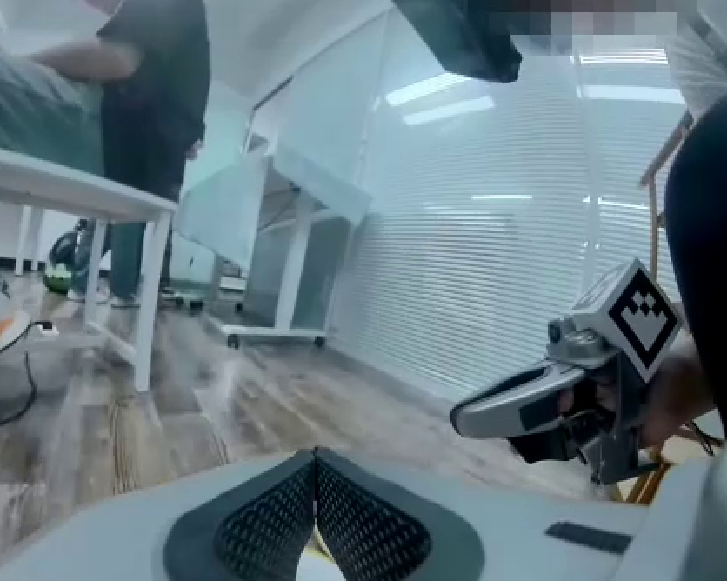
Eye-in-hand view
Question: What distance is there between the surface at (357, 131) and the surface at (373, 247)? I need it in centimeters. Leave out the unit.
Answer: 76.1

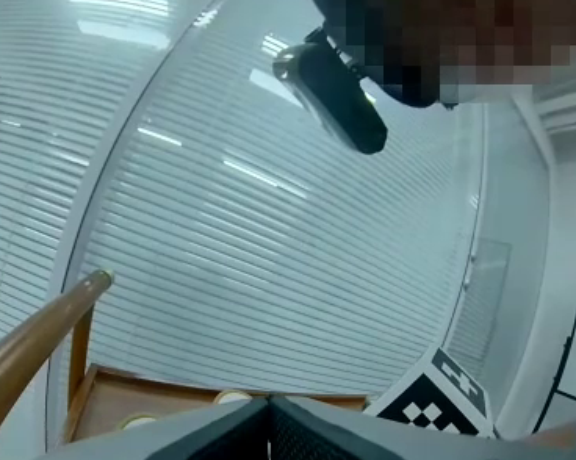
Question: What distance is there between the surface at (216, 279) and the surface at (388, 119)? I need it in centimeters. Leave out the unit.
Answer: 65.8

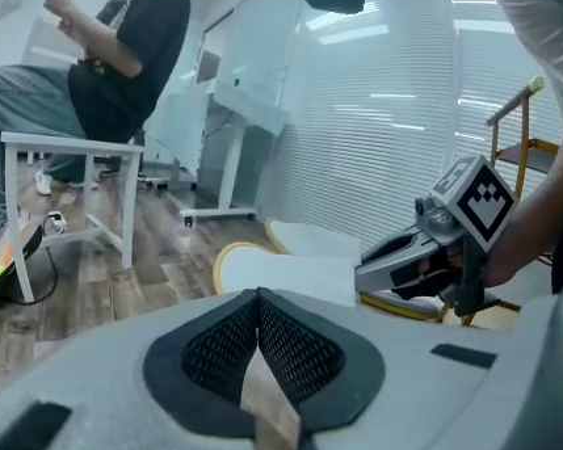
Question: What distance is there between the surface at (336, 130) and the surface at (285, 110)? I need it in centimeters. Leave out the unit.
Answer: 35.6

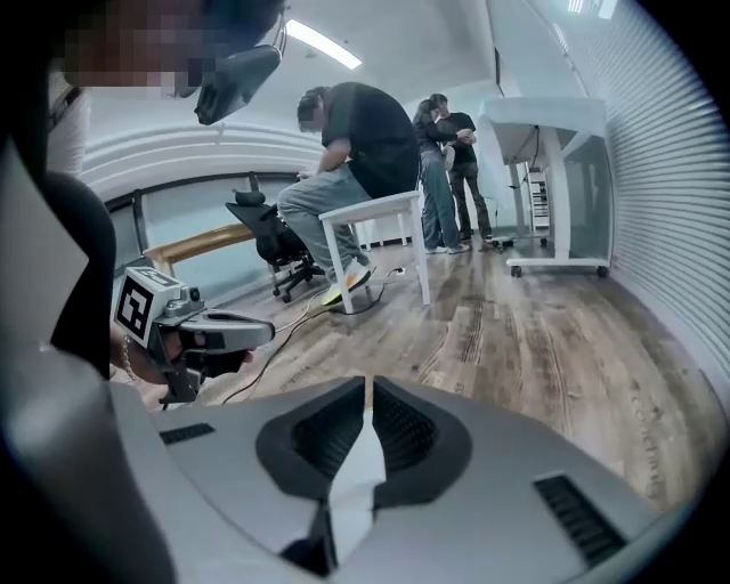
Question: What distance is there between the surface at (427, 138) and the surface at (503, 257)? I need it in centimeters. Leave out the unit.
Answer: 115.9

